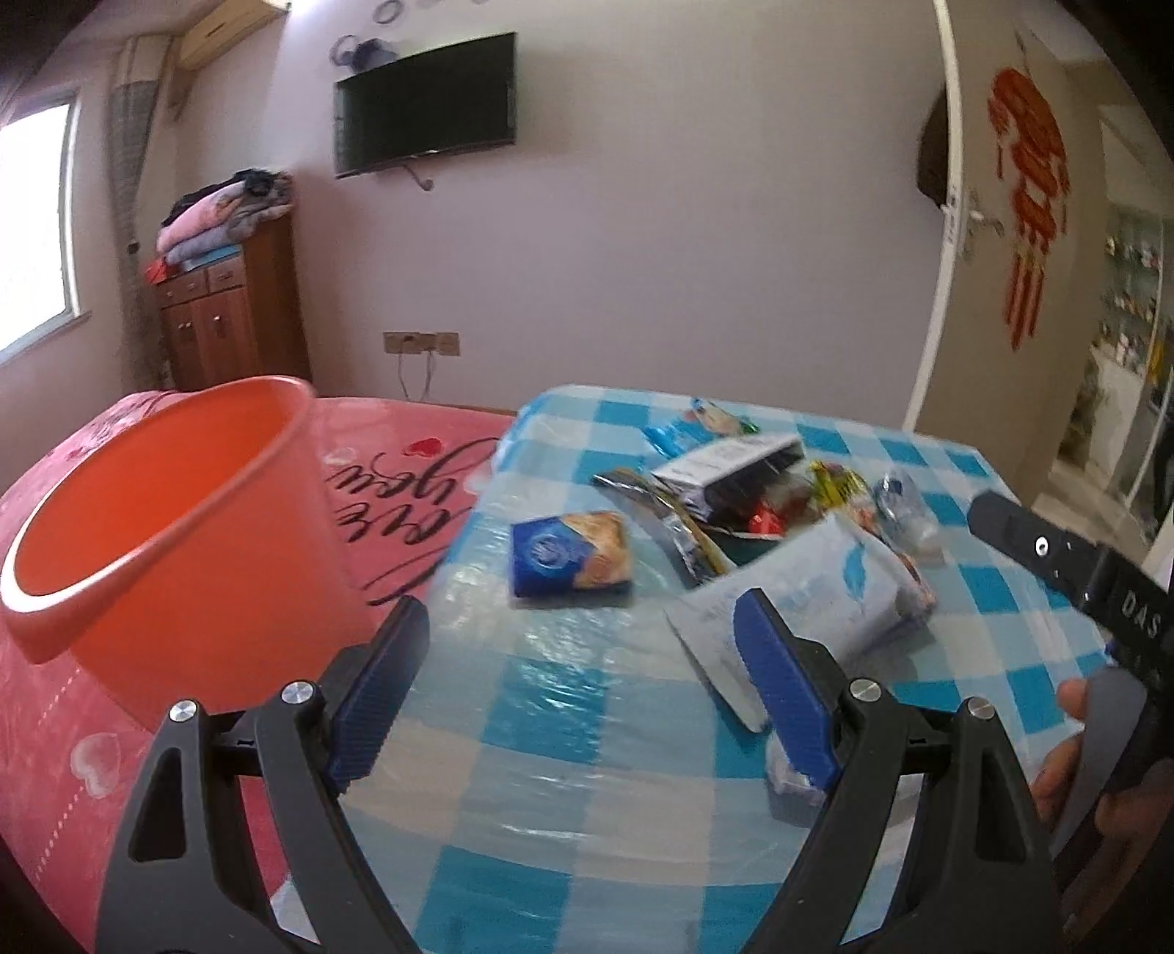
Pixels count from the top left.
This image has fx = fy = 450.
Operator: Which is nearest the camera out of the orange bucket and the blue checked cloth?
Robot: the orange bucket
Operator: How much is the width of the blue biscuit packet at column 572, row 551? Measure in cm.
Robot: 7.2 centimetres
Operator: How do the blue biscuit packet at column 572, row 551 and the pink blanket at column 405, row 472 compare, which is closer to the camera?
Robot: the blue biscuit packet
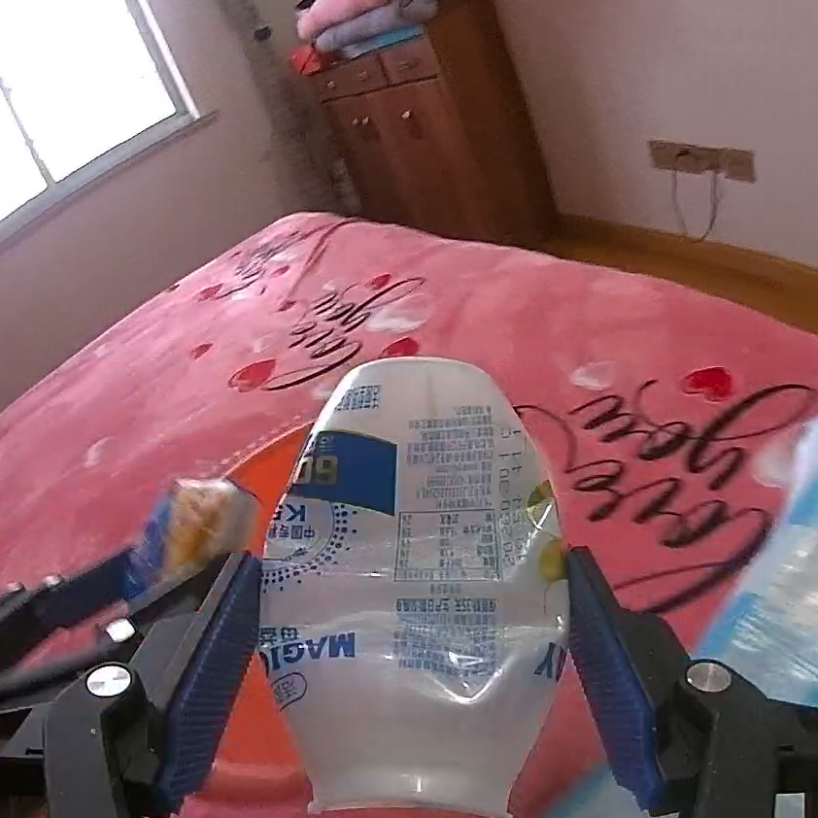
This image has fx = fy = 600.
Operator: How much is the width of the white packet at column 415, row 598? Measure in cm.
Robot: 5.9 centimetres
